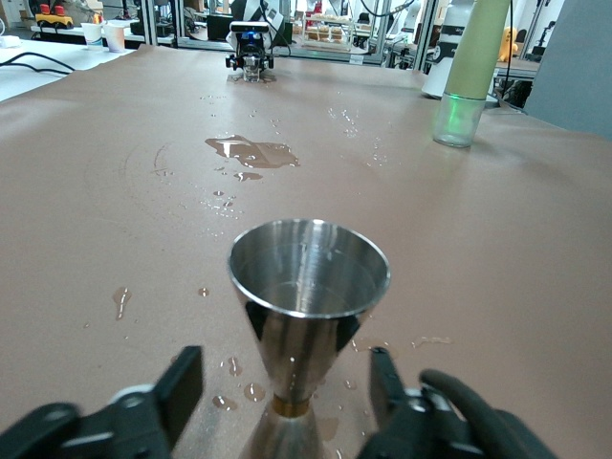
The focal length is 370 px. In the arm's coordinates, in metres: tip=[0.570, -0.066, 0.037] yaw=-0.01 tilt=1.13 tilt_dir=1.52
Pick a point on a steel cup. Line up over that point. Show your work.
Steel cup: pixel (308, 306)
Where the gripper would land: (285, 373)
Gap right in the picture ≈ 0.007 m
Gap up in the picture ≈ -0.010 m (measured in the arm's xy plane; from this camera angle, the point appears above the landing spot)
Picture right, in the arm's axes = (cos(yaw), sin(yaw)) = (cos(-0.01), sin(-0.01)) = (1.000, -0.010)
Picture up, in the arm's axes = (-sin(yaw), cos(yaw)) = (0.010, 1.000)
Move = gap right × picture right + gap up × picture up = 0.007 × (1.000, -0.010) + (-0.010) × (0.010, 1.000) = (0.007, -0.010) m
Goal = tip + move = (0.570, -0.066) + (0.007, -0.010) = (0.577, -0.076) m
Length of the move = √(0.007² + (-0.010)²) = 0.012 m
Lined up to begin with (within 0.02 m)? 0.012 < 0.02, so yes
